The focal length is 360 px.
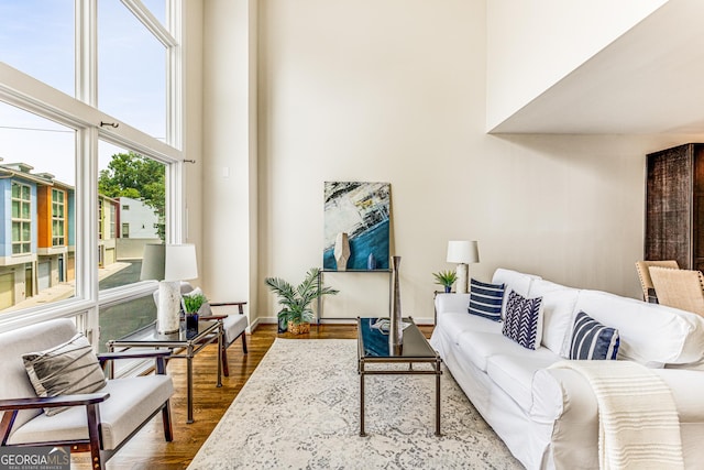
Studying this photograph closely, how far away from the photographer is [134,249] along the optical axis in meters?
3.43

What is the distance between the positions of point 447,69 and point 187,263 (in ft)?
14.0

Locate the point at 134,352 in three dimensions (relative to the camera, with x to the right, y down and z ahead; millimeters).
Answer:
(-1336, 724, 2215)

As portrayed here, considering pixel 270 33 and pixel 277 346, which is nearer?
pixel 277 346

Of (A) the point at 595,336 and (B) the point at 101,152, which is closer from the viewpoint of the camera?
(A) the point at 595,336

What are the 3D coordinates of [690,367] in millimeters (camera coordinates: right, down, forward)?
(1651, 644, 1759)

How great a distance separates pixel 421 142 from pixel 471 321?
2.72 metres

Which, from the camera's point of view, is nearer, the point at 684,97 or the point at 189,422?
the point at 189,422

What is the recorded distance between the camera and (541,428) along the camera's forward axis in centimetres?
172

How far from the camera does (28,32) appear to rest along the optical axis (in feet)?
7.55

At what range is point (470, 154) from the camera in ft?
16.6

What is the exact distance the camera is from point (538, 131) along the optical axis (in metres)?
4.90

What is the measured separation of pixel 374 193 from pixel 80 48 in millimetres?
3367

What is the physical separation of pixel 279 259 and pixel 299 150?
1.54 metres

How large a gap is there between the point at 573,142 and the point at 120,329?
19.3 ft

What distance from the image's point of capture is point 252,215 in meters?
4.77

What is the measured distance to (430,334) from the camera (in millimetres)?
4660

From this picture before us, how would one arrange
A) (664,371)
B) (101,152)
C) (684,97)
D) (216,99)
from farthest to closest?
(216,99)
(684,97)
(101,152)
(664,371)

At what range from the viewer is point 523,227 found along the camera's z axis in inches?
200

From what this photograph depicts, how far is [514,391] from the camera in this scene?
2045mm

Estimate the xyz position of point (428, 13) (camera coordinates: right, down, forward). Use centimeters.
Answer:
(106, -308, 502)

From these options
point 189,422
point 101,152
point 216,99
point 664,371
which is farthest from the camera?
point 216,99

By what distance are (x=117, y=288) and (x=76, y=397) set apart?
5.74 ft
